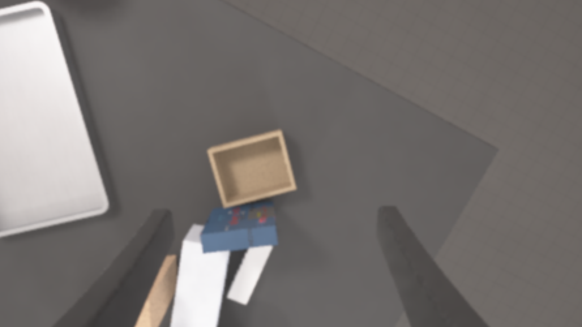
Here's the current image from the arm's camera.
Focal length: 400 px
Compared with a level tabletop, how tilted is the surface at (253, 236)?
About 1 deg
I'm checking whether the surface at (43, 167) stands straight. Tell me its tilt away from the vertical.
About 90 deg
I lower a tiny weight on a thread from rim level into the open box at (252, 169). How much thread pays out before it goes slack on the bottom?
About 3 cm
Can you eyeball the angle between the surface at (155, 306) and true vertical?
About 1 deg
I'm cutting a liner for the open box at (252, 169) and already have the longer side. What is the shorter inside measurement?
About 5 cm
